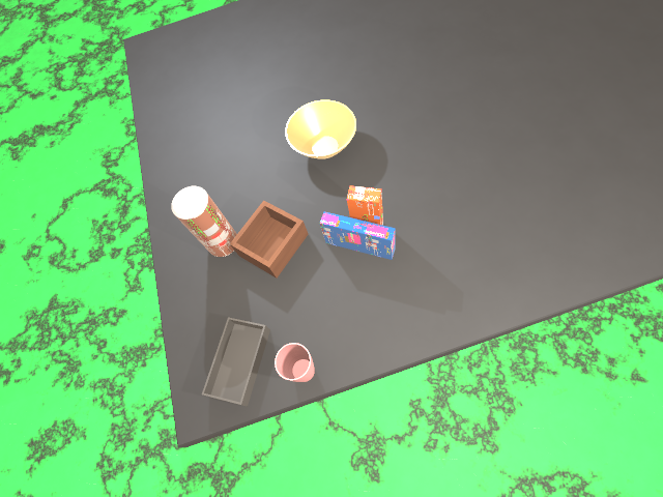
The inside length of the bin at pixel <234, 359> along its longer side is 10cm.
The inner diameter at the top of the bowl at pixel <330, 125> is 11cm.
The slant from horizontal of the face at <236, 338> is 1°.
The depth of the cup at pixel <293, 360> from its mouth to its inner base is 7cm.
